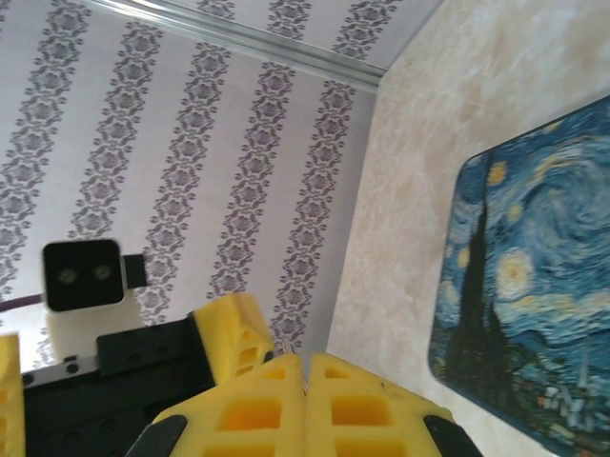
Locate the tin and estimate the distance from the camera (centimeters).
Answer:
[534,276], 15.2 centimeters

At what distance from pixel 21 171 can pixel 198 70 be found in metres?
0.376

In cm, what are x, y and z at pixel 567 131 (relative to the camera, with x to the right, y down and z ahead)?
(10.6, -4.1, 15.0)

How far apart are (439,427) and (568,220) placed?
119 millimetres

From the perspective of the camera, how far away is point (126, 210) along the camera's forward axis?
70.3 centimetres

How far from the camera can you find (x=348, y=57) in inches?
29.87

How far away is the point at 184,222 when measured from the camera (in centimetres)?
72.1

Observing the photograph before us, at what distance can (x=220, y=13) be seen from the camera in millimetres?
711

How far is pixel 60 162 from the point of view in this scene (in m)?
0.687

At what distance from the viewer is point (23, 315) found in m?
0.664

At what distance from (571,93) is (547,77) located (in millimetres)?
34

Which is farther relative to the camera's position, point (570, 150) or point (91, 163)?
point (91, 163)

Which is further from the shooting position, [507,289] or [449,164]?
[449,164]

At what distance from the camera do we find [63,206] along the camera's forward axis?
0.684 meters

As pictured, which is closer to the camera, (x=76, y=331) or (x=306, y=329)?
(x=76, y=331)

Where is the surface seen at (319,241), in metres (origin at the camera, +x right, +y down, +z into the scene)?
(0.030, 0.018, 0.765)

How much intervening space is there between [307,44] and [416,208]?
472mm

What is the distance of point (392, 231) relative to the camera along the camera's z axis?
1.680 feet
